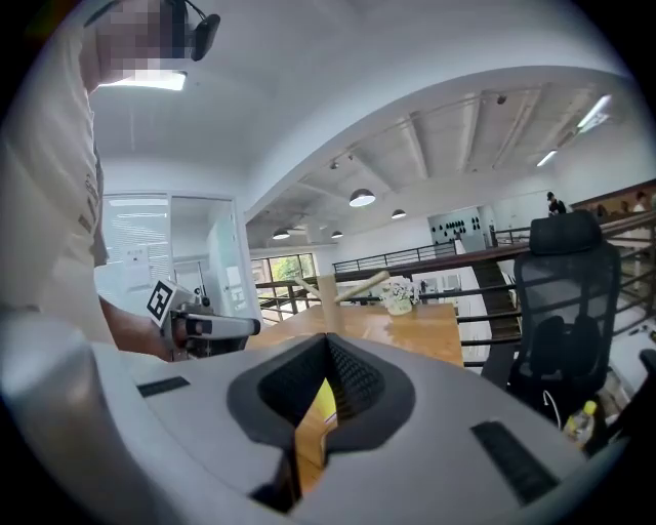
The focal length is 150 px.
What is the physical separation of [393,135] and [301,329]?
14.564 feet

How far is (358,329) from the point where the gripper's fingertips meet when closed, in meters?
0.668

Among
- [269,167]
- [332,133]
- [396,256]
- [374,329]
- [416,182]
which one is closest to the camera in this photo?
[374,329]

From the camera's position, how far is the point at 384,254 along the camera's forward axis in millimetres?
7055

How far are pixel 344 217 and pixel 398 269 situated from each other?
22.609 ft

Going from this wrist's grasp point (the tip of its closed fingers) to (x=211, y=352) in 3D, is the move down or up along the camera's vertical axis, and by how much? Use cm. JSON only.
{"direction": "down", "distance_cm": 9.5}

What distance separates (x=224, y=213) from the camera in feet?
6.932

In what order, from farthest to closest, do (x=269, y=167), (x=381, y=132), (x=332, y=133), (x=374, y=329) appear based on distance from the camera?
(x=381, y=132)
(x=269, y=167)
(x=332, y=133)
(x=374, y=329)

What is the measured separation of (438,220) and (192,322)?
28.210 feet

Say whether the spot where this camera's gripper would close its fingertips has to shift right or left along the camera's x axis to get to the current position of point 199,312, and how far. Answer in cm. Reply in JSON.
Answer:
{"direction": "left", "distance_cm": 20.5}

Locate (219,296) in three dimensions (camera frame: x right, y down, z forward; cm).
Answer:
(-207.0, 73.2, 247.4)

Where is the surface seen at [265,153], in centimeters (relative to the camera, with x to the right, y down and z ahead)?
(-94.6, -153.0, 190.7)

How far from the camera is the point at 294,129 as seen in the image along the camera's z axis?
1503 mm

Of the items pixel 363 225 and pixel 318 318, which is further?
pixel 363 225

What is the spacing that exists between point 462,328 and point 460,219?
558.6 cm

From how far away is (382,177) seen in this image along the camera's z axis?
491.9 cm

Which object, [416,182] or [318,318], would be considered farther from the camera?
[416,182]

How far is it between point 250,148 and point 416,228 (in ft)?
21.951

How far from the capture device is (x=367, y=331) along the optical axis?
25.79 inches

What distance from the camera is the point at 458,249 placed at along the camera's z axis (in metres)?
4.694

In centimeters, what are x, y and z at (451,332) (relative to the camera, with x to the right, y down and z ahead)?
(45.8, 28.4, 46.1)

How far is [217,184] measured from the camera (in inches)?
76.03

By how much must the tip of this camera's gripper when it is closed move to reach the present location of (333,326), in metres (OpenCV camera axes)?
(0.011, 0.030, 0.069)

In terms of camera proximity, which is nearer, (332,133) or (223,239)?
(332,133)

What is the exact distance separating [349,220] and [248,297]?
6.320 m

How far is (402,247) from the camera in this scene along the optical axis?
263.61 inches

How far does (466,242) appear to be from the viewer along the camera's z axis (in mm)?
5859
